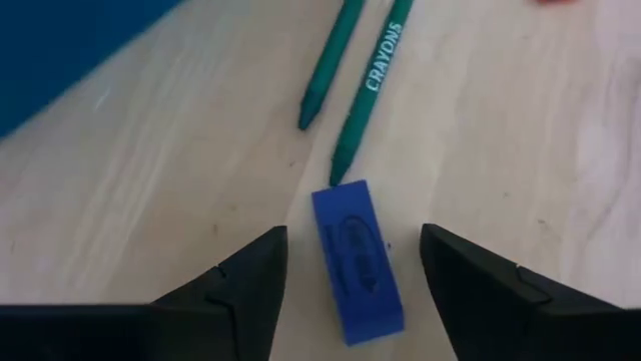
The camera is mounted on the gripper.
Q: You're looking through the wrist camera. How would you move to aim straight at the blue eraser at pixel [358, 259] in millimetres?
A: right: 1 millimetre, down: 4 millimetres
